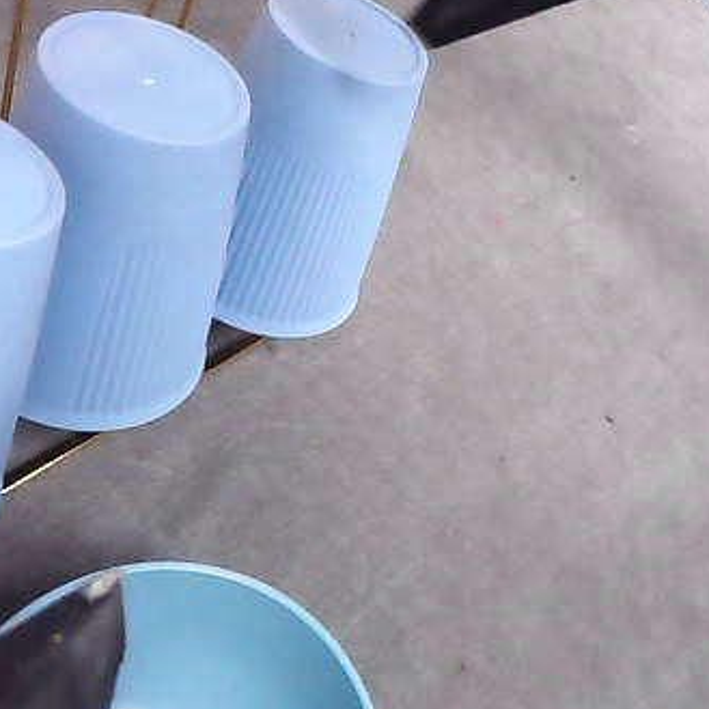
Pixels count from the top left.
Question: Gripper vs the cup seen at [136, 106] in the camera picture: move up or move down to point straight at it? Use a full sentence.
Answer: For the jaws to point directly at the cup seen at [136, 106], the camera frame direction is up.

Question: How far apart sideways are the gripper tips and the cup seen at [136, 106], and in what direction? A rough figure will do. Use a full sentence.
Answer: For the fingers to line up with the cup seen at [136, 106], the hand should shift 8 cm to the left.

Question: how far forward must the claw go to be level with the cup seen at [136, 106]
A rough figure will do. Use a full sentence.
Answer: To be level with the cup seen at [136, 106], the gripper must still advance 16 cm.

